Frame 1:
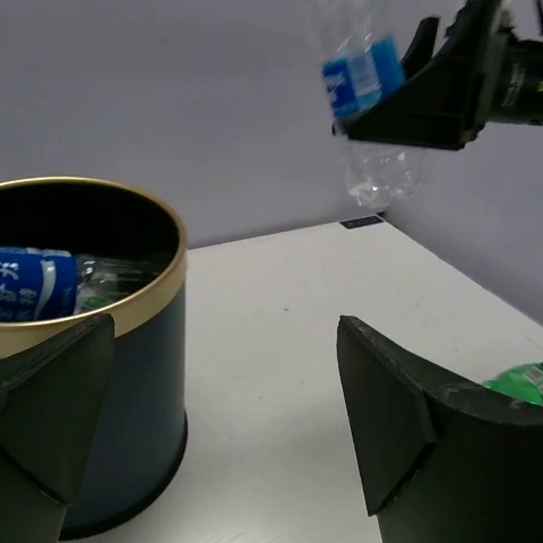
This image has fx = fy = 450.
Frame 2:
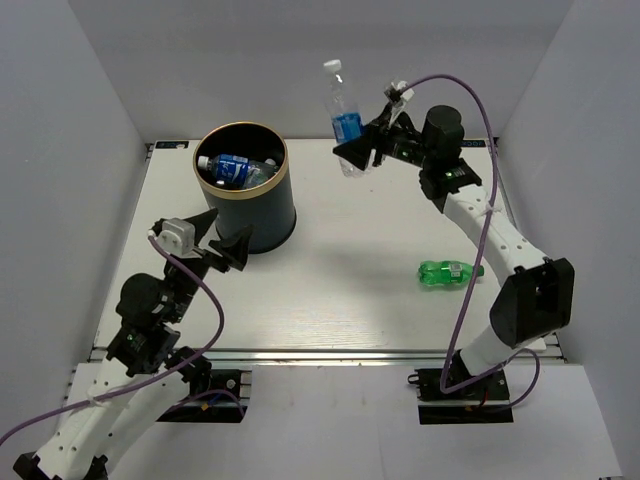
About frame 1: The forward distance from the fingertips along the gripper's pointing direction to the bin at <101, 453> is 3.4 centimetres.
